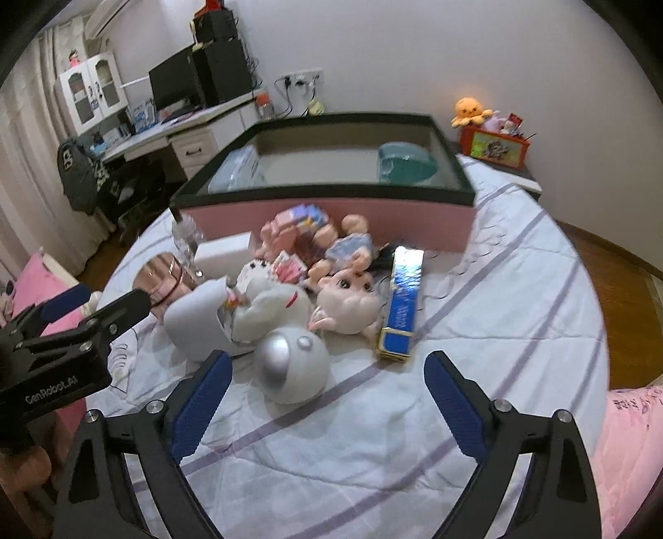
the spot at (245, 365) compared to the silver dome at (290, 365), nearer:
silver dome at (290, 365)
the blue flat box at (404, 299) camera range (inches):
6.2
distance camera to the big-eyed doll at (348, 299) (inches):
5.8
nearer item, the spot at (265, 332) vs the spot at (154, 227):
spot at (265, 332)
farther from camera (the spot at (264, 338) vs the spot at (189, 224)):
spot at (189, 224)
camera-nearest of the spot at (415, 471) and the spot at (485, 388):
spot at (415, 471)
